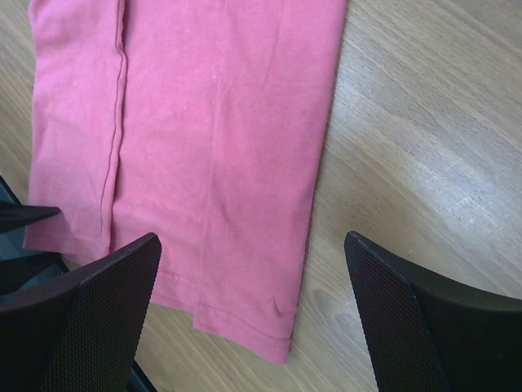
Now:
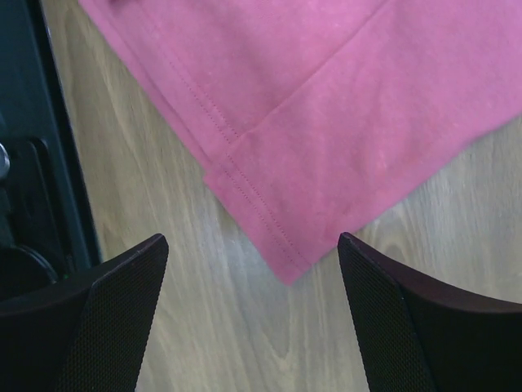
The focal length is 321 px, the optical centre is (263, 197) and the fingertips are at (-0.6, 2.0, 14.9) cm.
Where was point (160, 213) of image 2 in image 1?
[183, 359]
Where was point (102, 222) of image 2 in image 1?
[159, 386]
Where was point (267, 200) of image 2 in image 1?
[236, 314]
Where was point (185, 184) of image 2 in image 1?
[183, 331]
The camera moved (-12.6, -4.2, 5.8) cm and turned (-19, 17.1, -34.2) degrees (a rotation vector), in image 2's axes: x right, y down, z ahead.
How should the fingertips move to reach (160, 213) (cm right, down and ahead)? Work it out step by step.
In image 1: (183, 359)
Lens distortion: small
Corrected for the turn = (183, 359) rotated by (19, -17.1, 34.2) degrees = (30, 156)
Disparity in x = 30 − 160 = -130 px
Pixels from centre = 30 − 263 = -233 px
Depth = (focal length × move right − pixels from centre × move ahead) ÷ disparity = (321 × (-12.6) − (-233) × 5.8) ÷ (-130) = (-4044.6 − (-1351.4)) ÷ (-130) = -2693.2 ÷ (-130) = 20.7 cm
Right of the camera = (x − centre x) × depth ÷ focal length = (160 − 263) × 20.7 ÷ 321 = -6.6 cm
Down from the camera = (y − centre y) × depth ÷ focal length = (213 − 197) × 20.7 ÷ 321 = 1.0 cm
Offset = (right, down, depth) − fingertips = (-6.6, 1.0, 20.7) − (-0.6, 2.0, 14.9) = (-6.0, -1.0, 5.8) cm
Between the fingers? no
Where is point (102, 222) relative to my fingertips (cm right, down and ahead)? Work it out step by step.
In image 1: (159, 386)
Lens distortion: small
Corrected for the turn = (159, 386) rotated by (19, -17.1, 34.2) degrees = (-11, 165)
Disparity in x = -11 − 102 = -113 px
Pixels from centre = -11 − 263 = -274 px
Depth = (focal length × move right − pixels from centre × move ahead) ÷ disparity = (321 × (-12.6) − (-274) × 5.8) ÷ (-113) = (-4044.6 − (-1589.2)) ÷ (-113) = -2455.4 ÷ (-113) = 21.7 cm
Right of the camera = (x − centre x) × depth ÷ focal length = (102 − 263) × 21.7 ÷ 321 = -10.9 cm
Down from the camera = (y − centre y) × depth ÷ focal length = (222 − 197) × 21.7 ÷ 321 = 1.7 cm
Offset = (right, down, depth) − fingertips = (-10.9, 1.7, 21.7) − (-0.6, 2.0, 14.9) = (-10.3, -0.3, 6.8) cm
Between the fingers? no
